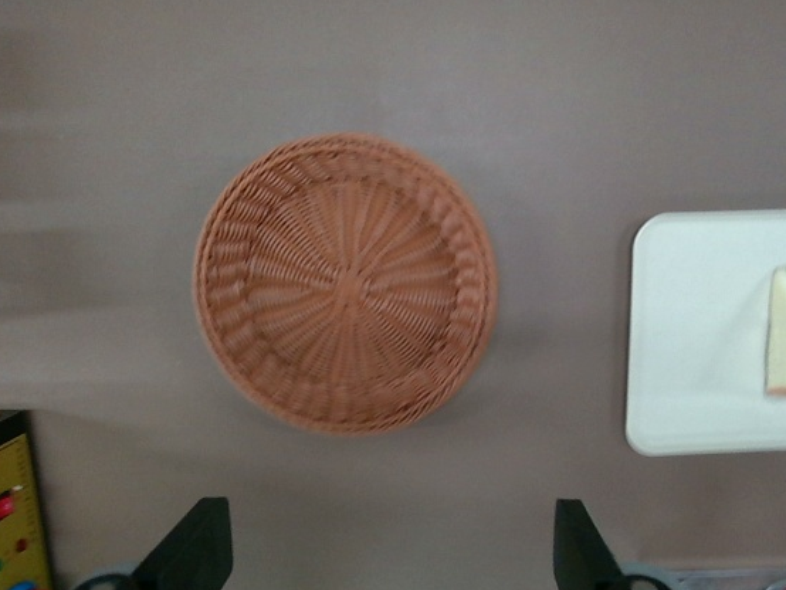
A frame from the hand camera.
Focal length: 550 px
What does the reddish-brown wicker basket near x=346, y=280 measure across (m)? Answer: From the image, the width of the reddish-brown wicker basket near x=346, y=280 is estimated at 0.289 metres.
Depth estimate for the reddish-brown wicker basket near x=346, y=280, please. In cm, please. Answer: Along the camera's viewing axis, the reddish-brown wicker basket near x=346, y=280 is 57.0 centimetres out.
